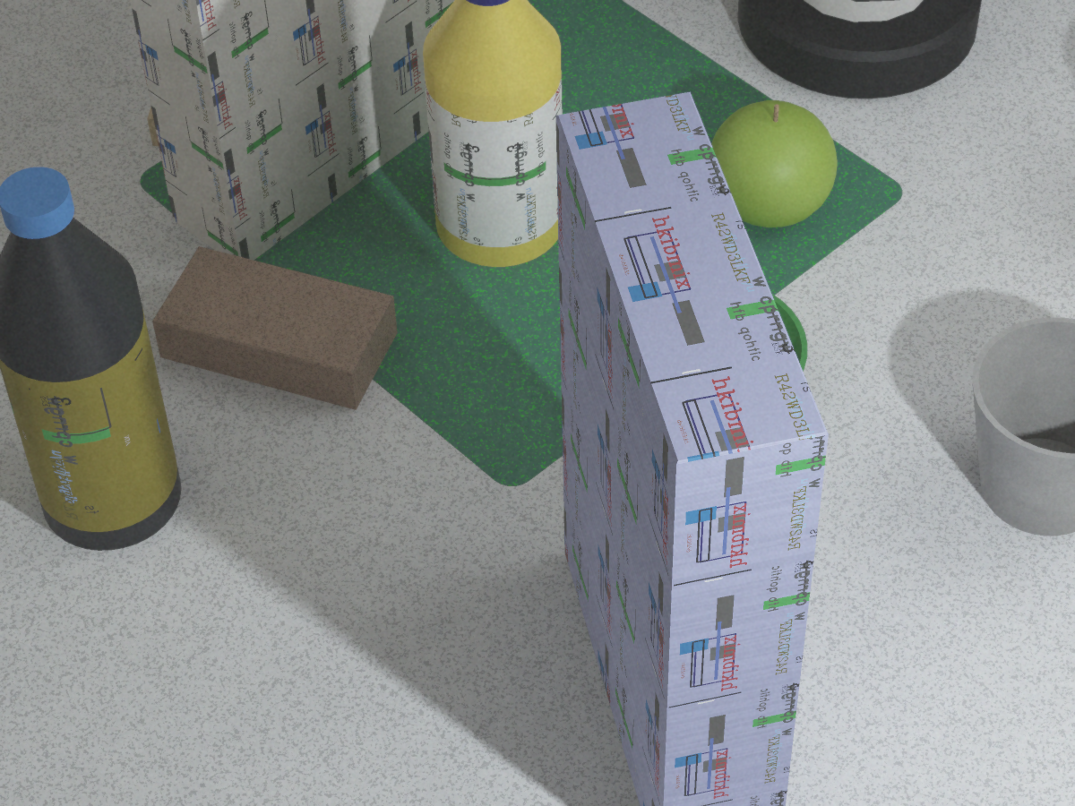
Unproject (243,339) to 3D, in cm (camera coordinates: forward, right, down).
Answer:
(118.0, -14.7, -3.1)

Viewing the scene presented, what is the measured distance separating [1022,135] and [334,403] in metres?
0.414

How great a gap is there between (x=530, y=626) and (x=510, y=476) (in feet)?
0.293

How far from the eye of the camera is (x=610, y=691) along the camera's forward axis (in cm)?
106.2

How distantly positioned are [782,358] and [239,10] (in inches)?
16.65

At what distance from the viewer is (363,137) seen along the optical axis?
1.271 m

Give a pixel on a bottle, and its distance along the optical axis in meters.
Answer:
(81, 372), 1.037 meters

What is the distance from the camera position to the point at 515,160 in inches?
46.92

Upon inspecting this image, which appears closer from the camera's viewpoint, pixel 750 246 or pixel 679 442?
pixel 679 442

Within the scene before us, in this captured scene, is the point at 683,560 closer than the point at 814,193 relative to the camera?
Yes

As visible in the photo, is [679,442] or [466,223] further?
[466,223]

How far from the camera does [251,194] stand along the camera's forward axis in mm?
1223

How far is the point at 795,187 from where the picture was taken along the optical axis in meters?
1.221

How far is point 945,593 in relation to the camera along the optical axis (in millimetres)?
1108

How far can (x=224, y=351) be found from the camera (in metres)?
1.188

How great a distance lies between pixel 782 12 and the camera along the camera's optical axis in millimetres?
1323

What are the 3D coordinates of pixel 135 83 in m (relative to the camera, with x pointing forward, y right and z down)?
(1.347, -0.229, -0.182)

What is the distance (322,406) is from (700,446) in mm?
421
